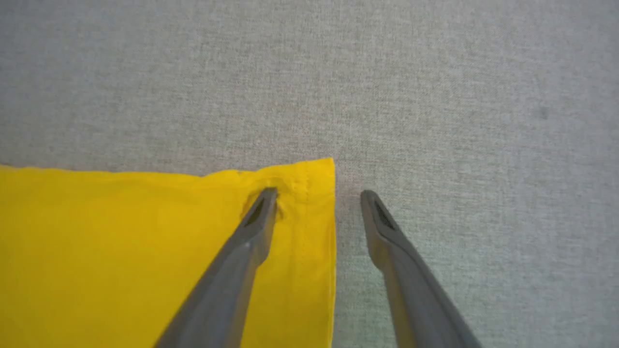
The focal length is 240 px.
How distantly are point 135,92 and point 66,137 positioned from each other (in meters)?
0.040

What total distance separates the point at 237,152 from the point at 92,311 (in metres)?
0.093

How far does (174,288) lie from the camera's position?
101mm

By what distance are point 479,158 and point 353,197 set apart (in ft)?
0.212

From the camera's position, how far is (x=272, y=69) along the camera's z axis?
0.399 feet

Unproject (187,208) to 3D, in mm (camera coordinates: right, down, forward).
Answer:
(-55, 15, 107)

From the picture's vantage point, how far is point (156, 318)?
0.325 ft

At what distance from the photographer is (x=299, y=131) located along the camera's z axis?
115mm

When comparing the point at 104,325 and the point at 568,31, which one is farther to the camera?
the point at 568,31

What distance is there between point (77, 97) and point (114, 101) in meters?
0.021

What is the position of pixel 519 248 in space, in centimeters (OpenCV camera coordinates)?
(9.6, 3.4, 10.7)

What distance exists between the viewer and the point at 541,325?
0.103 meters

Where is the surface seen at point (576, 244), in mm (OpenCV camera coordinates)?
(127, 33, 109)

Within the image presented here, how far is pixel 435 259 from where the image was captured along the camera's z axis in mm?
105

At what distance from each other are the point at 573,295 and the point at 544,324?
0.067 feet

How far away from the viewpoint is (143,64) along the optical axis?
12.2 centimetres

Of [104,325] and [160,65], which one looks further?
[160,65]

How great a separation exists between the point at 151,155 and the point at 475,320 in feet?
0.538

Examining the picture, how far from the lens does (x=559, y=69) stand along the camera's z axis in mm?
126

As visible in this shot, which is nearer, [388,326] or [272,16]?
[388,326]

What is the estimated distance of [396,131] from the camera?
0.380 feet
